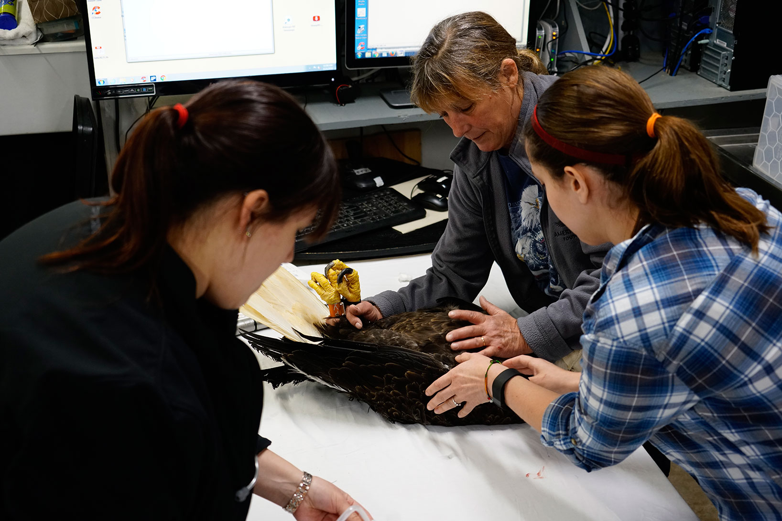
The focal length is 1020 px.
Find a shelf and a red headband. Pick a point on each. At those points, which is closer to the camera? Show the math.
Shelf: at (644, 68), depth: about 307.2 cm
Red headband: at (575, 149), depth: about 165.0 cm
Comparison: 165.0 < 307.2
Answer: red headband
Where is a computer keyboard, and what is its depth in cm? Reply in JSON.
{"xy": [367, 216], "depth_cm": 261.4}
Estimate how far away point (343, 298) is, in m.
2.176
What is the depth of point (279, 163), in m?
1.457
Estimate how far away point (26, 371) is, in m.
1.382
